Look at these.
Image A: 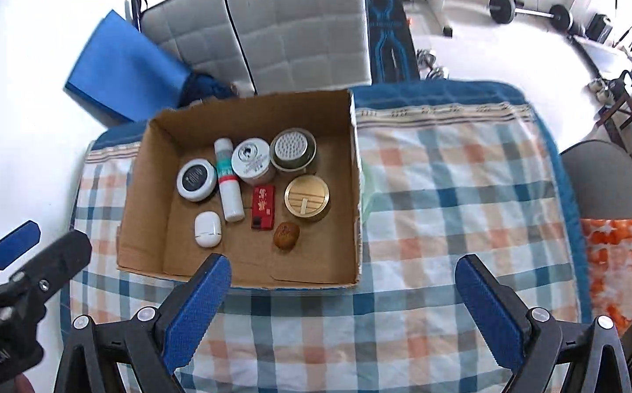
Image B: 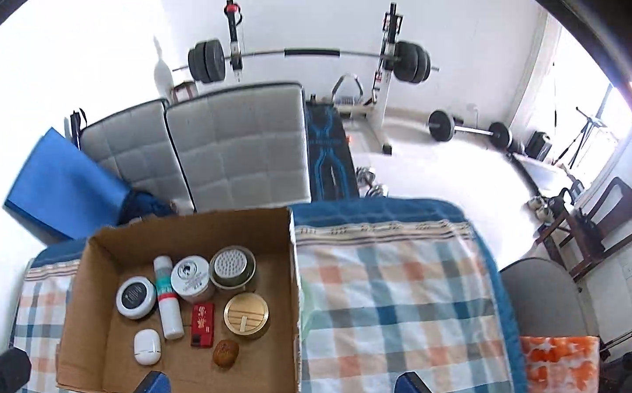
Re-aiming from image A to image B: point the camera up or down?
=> up
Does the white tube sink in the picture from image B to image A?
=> no
